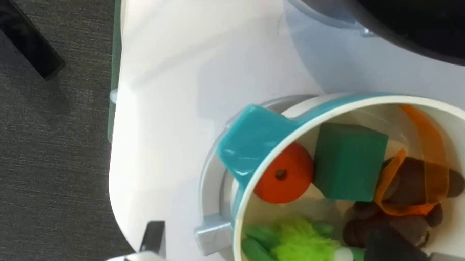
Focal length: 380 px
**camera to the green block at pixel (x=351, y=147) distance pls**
19.0 centimeters

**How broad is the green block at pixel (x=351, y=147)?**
3.4 centimeters

